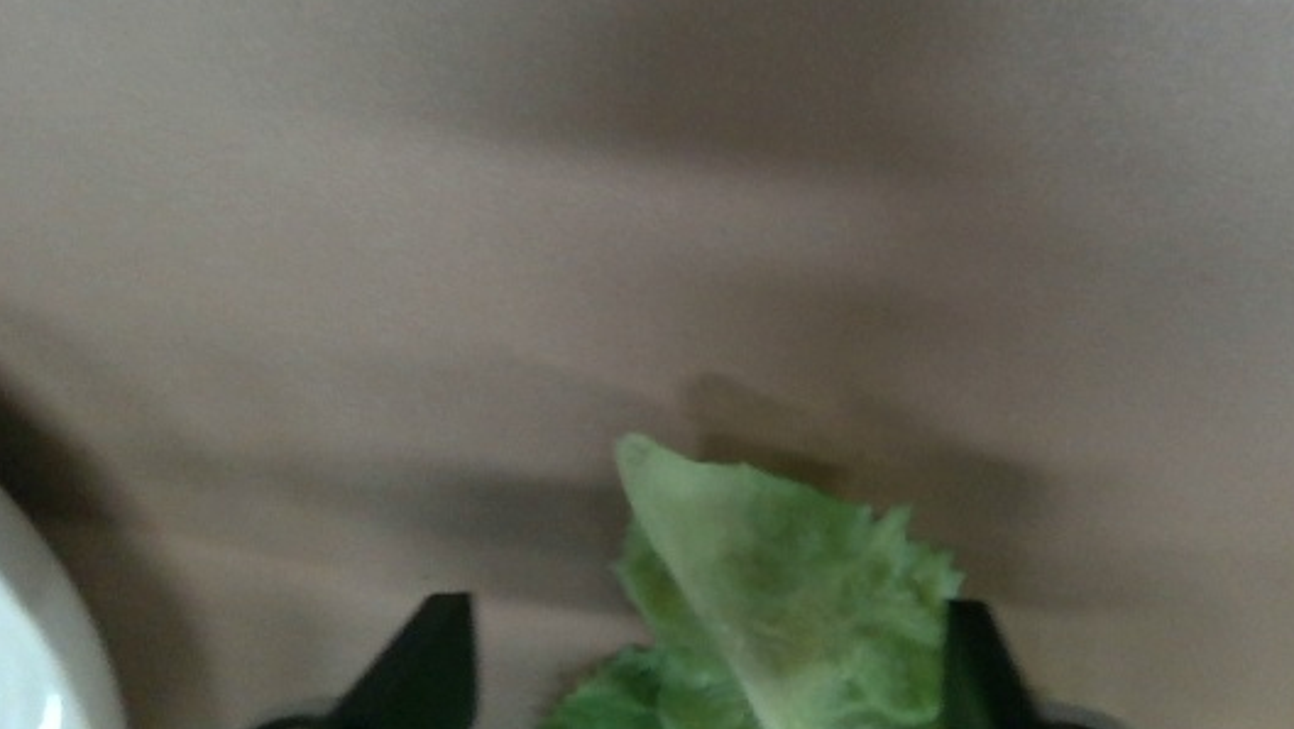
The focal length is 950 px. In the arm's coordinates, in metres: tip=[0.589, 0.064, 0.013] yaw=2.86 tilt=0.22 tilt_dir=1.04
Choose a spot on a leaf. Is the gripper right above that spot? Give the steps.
Leaf: at (761, 678)
Where the gripper would land: (716, 634)
Gap right in the picture ≈ 0.007 m
Gap up in the picture ≈ -0.006 m
Picture right, in the arm's axes = (cos(yaw), sin(yaw)) = (cos(2.86), sin(2.86)) = (-0.961, 0.278)
Picture up, in the arm's axes = (-sin(yaw), cos(yaw)) = (-0.278, -0.961)
Move = gap right * picture right + gap up * picture up = 0.007 * (-0.961, 0.278) + (-0.006) * (-0.278, -0.961) = (-0.005, 0.008) m
New position = tip + move = (0.589, 0.064) + (-0.005, 0.008) = (0.584, 0.072) m
Length of the move = sqrt((-0.005)^2 + 0.008^2) = 0.009 m
Lined up (within 0.02 m)? 0.009 < 0.02, so yes
